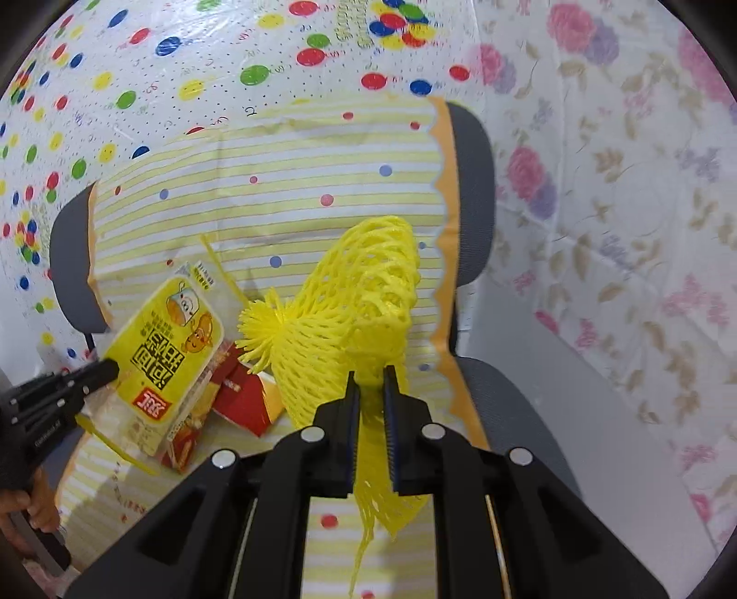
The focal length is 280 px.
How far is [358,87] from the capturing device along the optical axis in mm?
406

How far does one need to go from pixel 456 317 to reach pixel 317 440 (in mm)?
351

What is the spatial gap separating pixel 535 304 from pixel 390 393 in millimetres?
534

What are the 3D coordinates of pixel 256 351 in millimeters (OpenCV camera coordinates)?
(-82, 30, 196)

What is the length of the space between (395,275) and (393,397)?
0.175ft

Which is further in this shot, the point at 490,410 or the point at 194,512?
the point at 490,410

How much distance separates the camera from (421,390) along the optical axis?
0.334m

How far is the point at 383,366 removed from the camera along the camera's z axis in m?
0.113

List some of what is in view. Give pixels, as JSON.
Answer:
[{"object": "yellow foam fruit net", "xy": [359, 300]}]

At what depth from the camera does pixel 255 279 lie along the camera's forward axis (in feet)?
1.105

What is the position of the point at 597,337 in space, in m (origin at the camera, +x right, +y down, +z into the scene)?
(0.382, 0.044, 0.357)

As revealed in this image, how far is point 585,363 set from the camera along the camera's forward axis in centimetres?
39.0

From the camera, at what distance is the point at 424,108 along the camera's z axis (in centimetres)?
28.7

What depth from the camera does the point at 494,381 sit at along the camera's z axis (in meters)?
0.322

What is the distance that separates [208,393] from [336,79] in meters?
0.539

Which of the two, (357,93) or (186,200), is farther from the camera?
(357,93)

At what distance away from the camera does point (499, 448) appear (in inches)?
9.46

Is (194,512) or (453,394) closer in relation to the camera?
(194,512)
